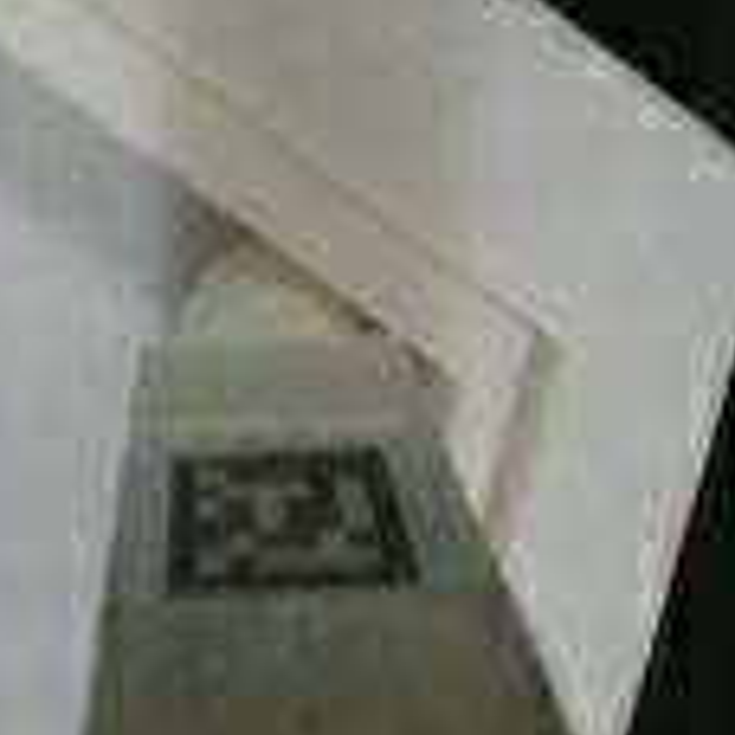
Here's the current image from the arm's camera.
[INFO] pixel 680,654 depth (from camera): 7 in
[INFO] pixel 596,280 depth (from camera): 5 in
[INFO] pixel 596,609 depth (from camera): 5 in
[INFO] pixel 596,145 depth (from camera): 5 in
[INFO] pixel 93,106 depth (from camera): 5 in
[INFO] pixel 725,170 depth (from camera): 5 in
